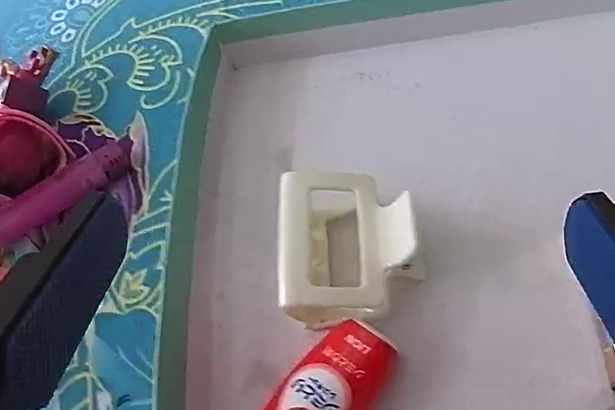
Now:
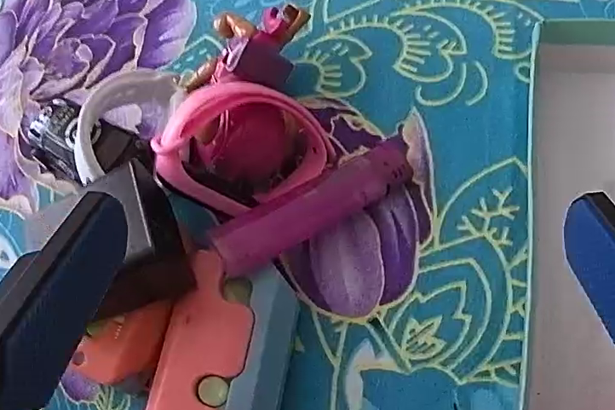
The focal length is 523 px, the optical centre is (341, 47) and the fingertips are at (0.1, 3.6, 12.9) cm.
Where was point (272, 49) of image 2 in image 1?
[34, 83]
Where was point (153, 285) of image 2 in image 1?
out of view
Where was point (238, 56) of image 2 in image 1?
[5, 91]
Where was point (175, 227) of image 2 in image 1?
out of view
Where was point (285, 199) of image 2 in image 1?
[35, 192]
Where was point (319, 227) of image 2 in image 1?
[59, 209]
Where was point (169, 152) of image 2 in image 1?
out of view
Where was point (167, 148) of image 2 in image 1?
out of view
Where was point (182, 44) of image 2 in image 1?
out of view
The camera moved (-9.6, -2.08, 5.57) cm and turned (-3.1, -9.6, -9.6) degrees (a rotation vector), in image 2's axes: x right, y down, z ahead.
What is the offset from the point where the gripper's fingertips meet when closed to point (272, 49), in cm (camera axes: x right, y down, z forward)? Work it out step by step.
Same point in image 1: (34, 83)
Lens distortion: too large to triangulate
Estimated depth ≈ 21.7 cm
Right of the camera = (x − centre x) × depth / focal length = (272 − 341) × 21.7 / 523 = -2.9 cm
Down from the camera = (y − centre y) × depth / focal length = (49 − 47) × 21.7 / 523 = 0.1 cm
Offset = (right, down, depth) − fingertips = (-2.9, 0.1, 21.7) − (0.1, 3.6, 12.9) = (-3.0, -3.5, 8.8) cm
Is that point where the fingertips would close? no
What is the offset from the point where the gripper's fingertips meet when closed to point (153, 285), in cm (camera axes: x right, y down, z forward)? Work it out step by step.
Same point in image 1: out of view, so can't triangulate
Estimated depth ≈ 14.6 cm
Right of the camera ≈ -6.0 cm
Down from the camera ≈ 7.5 cm
Offset = (right, down, depth) − fingertips = (-6.0, 7.5, 14.6) − (0.1, 3.6, 12.9) = (-6.1, 3.9, 1.7) cm
Is that point where the fingertips would close? no
